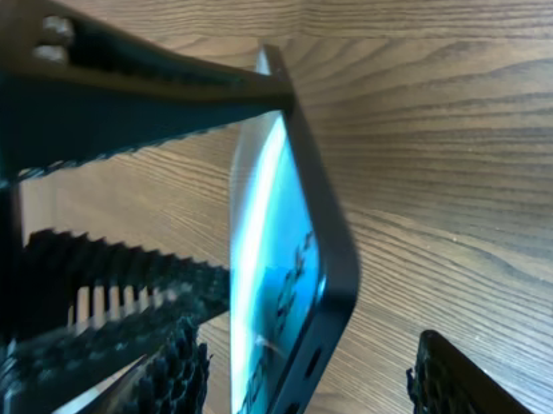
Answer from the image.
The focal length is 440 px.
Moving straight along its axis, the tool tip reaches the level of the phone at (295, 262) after 0.7 cm.
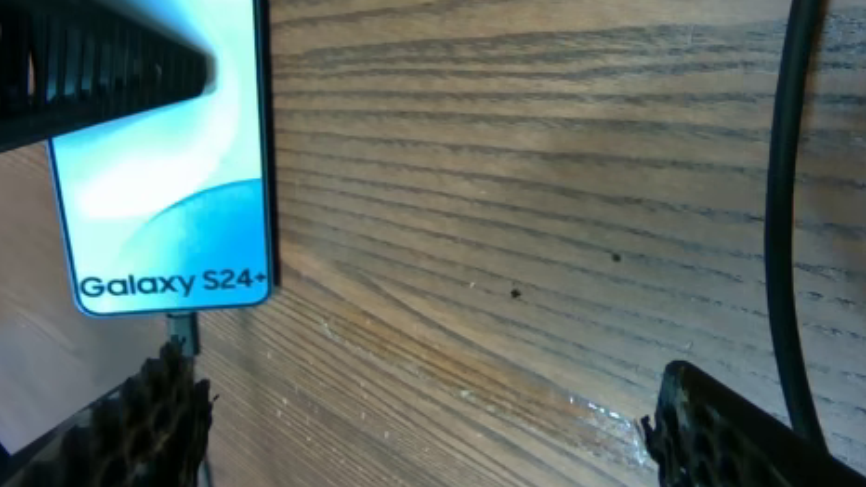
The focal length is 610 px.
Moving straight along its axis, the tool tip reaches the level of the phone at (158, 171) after 12.9 cm.
